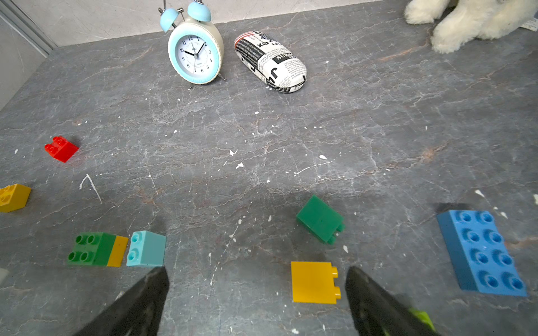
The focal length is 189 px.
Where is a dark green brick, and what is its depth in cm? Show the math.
Position in the image: (318, 218)
Edges: (311, 233), (331, 208)
Span in the image = sqrt((331 - 311)^2 + (233 - 208)^2) = 32 px
True span: about 3.3 cm
Distance = focal length * true span / span in the image = 189 * 3.3 / 32 = 19.5 cm
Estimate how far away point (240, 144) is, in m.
0.277
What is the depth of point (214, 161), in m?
0.272
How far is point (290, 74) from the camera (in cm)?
27.6
